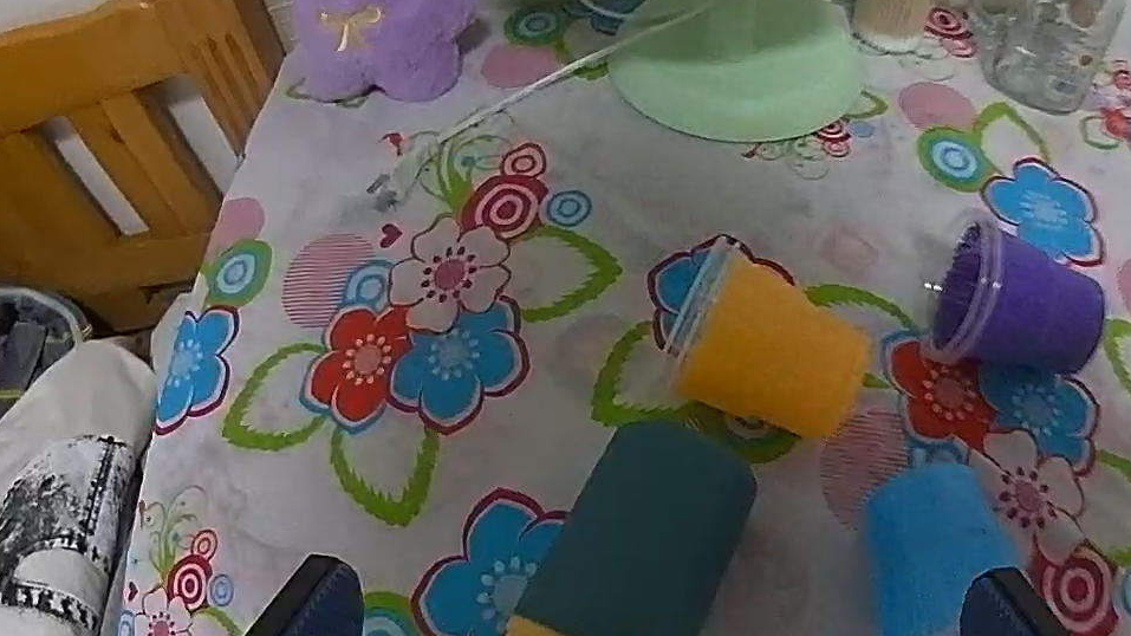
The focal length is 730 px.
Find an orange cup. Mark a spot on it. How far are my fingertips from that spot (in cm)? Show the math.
Where the fingertips would meet: at (655, 542), depth ≈ 13.1 cm
Orange cup: at (769, 343), depth ≈ 29.2 cm
Ahead = object depth − fingertip depth = 29.2 − 13.1 = 16.1 cm
Right of the fingertips ≈ 4.6 cm
Down from the fingertips ≈ -3.9 cm
Distance = √(ahead² + right² + down²) = √(16.1² + 4.6² + (-3.9)²) = 17.2 cm
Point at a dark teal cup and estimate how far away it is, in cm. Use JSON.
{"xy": [639, 565], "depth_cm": 25.3}
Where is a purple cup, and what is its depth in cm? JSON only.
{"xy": [1020, 305], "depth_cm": 29.5}
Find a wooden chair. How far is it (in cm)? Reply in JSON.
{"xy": [60, 145], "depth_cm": 53.3}
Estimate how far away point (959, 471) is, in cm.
27.4
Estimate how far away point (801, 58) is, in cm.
44.4
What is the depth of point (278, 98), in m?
0.47
